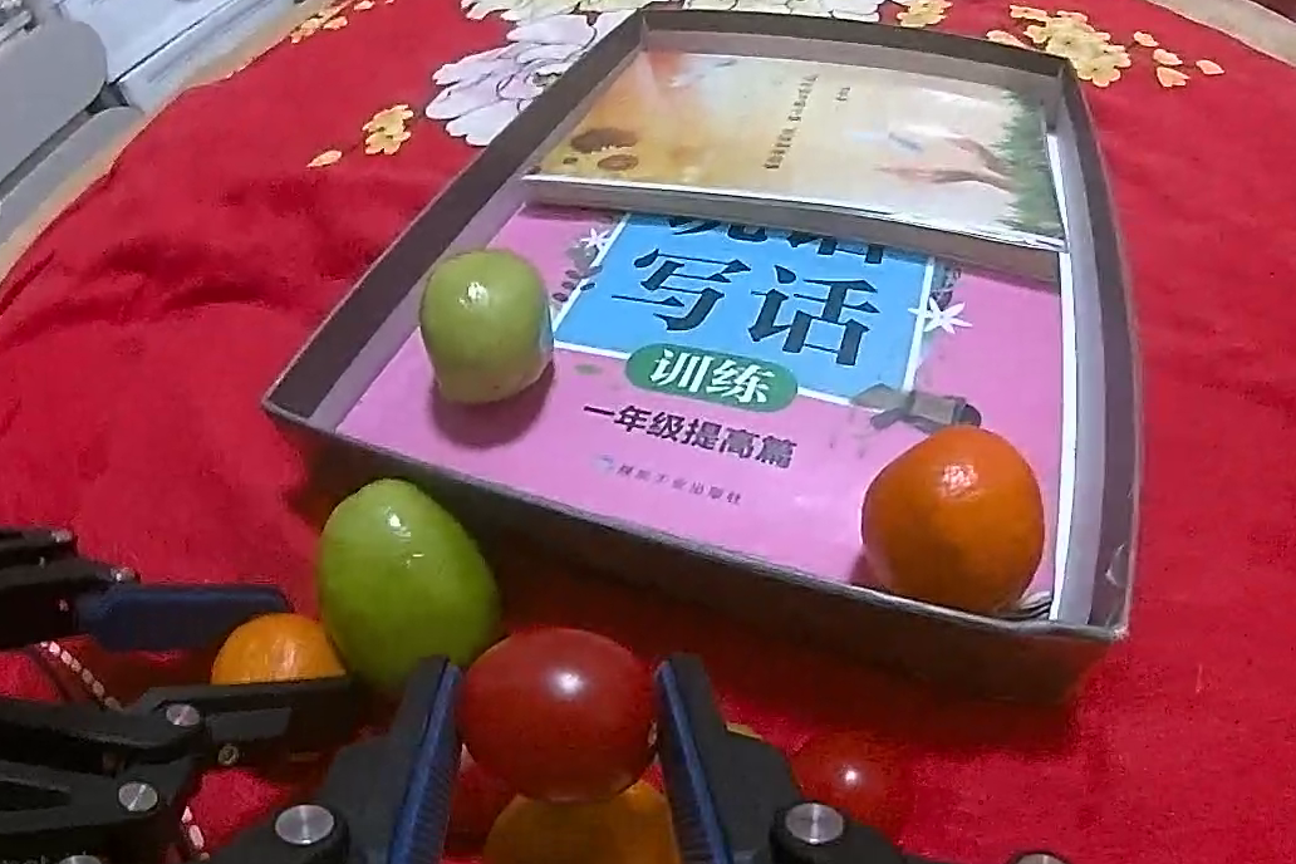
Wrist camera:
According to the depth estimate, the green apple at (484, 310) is 20.7 centimeters from the camera.
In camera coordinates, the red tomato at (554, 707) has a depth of 10.5 centimeters.
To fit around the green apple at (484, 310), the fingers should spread 3.7 centimeters.
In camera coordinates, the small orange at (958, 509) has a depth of 13.7 centimeters.
